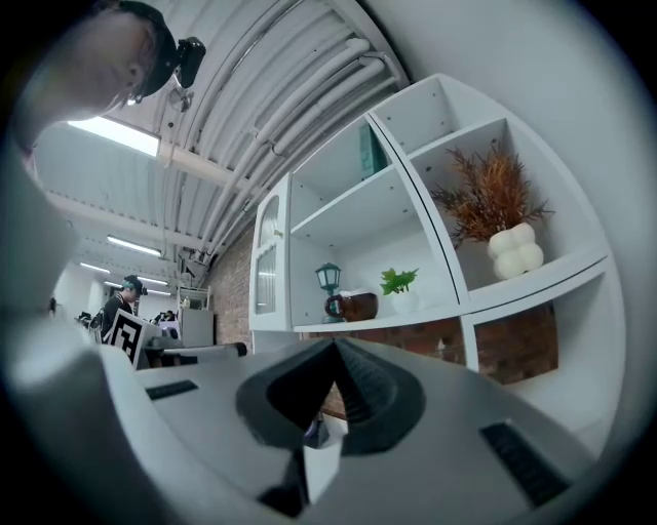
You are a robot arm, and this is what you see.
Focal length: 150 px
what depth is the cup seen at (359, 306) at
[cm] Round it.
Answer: It's 33 cm away.
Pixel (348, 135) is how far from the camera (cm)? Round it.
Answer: The depth is 50 cm.
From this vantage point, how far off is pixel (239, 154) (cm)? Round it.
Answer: Estimated at 138 cm.
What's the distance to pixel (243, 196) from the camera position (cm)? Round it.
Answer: Estimated at 147 cm.
